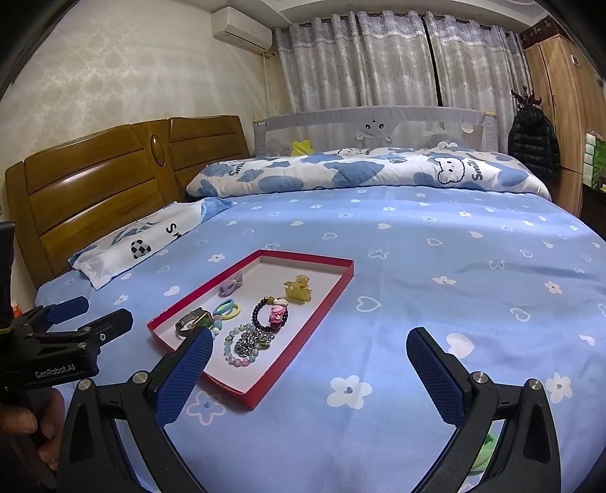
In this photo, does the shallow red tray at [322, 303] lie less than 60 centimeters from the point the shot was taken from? Yes.
